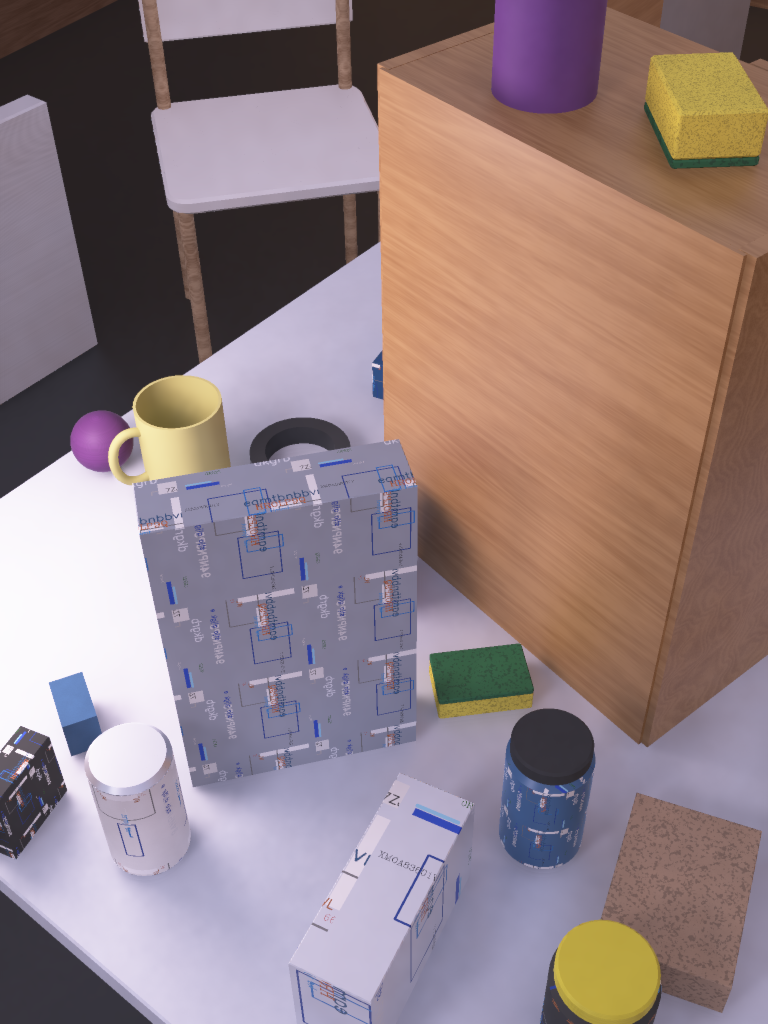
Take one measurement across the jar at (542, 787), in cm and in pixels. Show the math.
Actual size ≈ 6.5 cm
Edge pixels: (503, 783), (589, 793)
Apparent size = √((589 − 503)² + (793 − 783)²) = 87 px
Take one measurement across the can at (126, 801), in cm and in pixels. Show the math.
Actual size ≈ 6.3 cm
Edge pixels: (97, 808), (180, 790)
Apparent size = √((180 − 97)² + (808 − 790)²) = 85 px
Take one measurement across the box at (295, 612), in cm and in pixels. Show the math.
Actual size ≈ 19.5 cm
Edge pixels: (161, 635), (416, 592)
Apparent size = √((416 − 161)² + (635 − 592)²) = 259 px
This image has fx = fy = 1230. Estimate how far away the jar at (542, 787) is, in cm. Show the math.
Depth = focal length × actual size ÷ apparent size = 1230 × 6.5 ÷ 87 = 91.9 cm
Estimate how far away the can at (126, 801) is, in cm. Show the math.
Depth = focal length × actual size ÷ apparent size = 1230 × 6.3 ÷ 85 = 91.2 cm
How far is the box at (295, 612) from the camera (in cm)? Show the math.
Depth = focal length × actual size ÷ apparent size = 1230 × 19.5 ÷ 259 = 92.6 cm
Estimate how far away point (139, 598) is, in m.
1.204
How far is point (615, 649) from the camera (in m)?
1.032
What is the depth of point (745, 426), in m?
0.846
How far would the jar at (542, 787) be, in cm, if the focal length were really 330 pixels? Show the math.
Depth = focal length × actual size ÷ apparent size = 330 × 6.5 ÷ 87 = 24.7 cm
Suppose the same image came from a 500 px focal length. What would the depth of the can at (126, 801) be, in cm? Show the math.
Depth = focal length × actual size ÷ apparent size = 500 × 6.3 ÷ 85 = 37.1 cm
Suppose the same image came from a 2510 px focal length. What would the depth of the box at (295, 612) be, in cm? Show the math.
Depth = focal length × actual size ÷ apparent size = 2510 × 19.5 ÷ 259 = 189.0 cm
